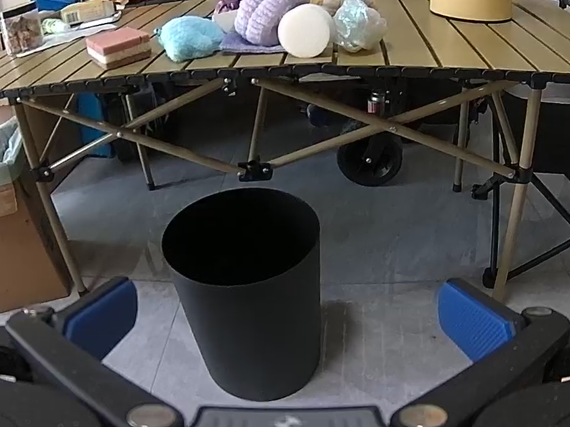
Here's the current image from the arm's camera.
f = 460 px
how wide would u say the light blue cloth located at (186,36) is
8.4 cm
how far the bin located at (242,252) from the purple fuzzy cloth located at (234,45)
35.2 cm
